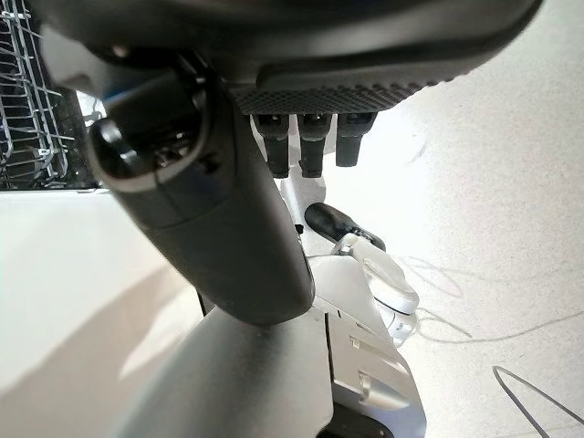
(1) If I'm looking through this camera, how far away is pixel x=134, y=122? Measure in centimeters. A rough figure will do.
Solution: From the viewpoint of this photo, pixel x=134, y=122 is 5 centimeters away.
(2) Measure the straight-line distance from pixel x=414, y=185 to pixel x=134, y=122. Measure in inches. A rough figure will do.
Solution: The distance of pixel x=414, y=185 from pixel x=134, y=122 is about 27 inches.
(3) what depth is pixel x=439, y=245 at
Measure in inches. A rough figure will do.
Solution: Pixel x=439, y=245 sits 25 inches from the camera.
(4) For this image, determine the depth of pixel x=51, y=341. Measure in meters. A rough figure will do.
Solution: The camera is separated from pixel x=51, y=341 by 0.35 meters.
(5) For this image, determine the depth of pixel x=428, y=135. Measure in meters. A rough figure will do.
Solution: In camera coordinates, pixel x=428, y=135 has a depth of 0.63 meters.
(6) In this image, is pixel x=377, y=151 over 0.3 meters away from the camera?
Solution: yes
